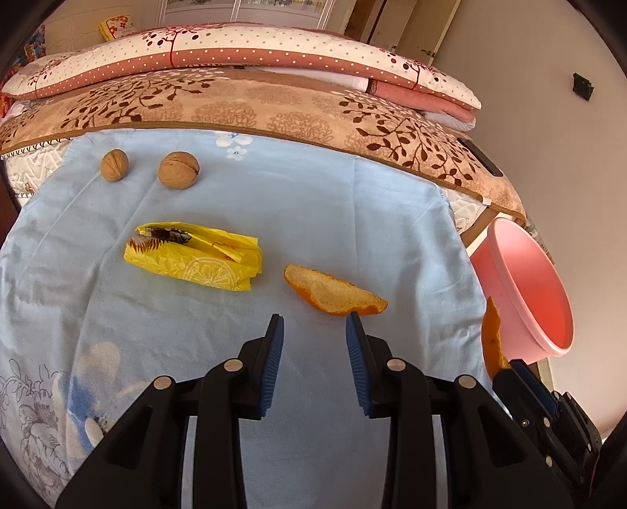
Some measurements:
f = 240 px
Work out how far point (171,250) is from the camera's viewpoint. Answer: I'd estimate 12.8 centimetres.
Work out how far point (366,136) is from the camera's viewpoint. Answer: I'd estimate 36.6 centimetres.
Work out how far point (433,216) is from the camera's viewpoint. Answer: I'd estimate 26.2 centimetres.
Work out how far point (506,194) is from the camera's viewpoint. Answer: I'd estimate 45.3 centimetres.
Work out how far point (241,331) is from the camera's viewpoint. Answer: I'd estimate 13.8 centimetres.
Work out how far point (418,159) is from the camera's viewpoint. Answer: I'd estimate 39.1 centimetres.
